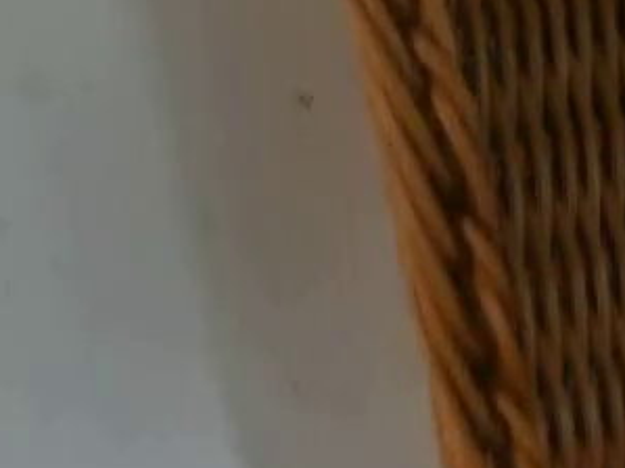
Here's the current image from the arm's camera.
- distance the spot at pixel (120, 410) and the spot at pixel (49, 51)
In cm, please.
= 6.9
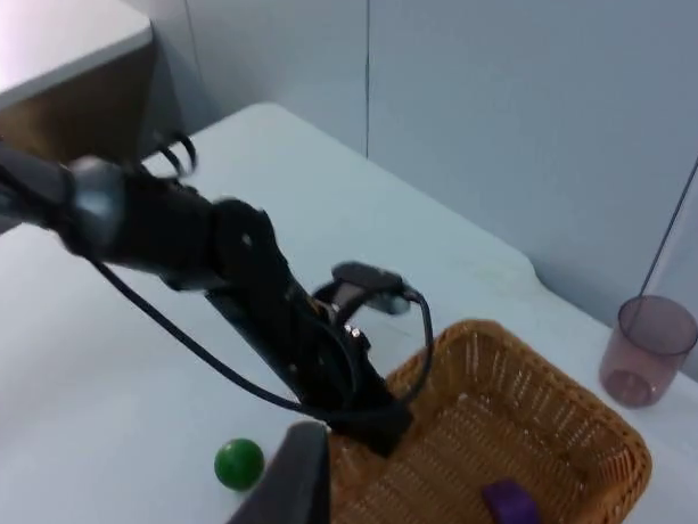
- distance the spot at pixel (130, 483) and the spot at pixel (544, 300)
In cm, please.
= 48.2
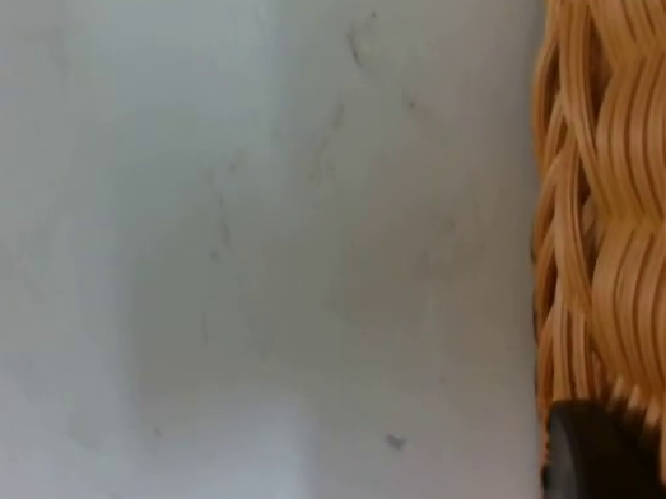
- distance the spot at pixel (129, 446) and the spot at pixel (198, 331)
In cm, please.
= 2.1
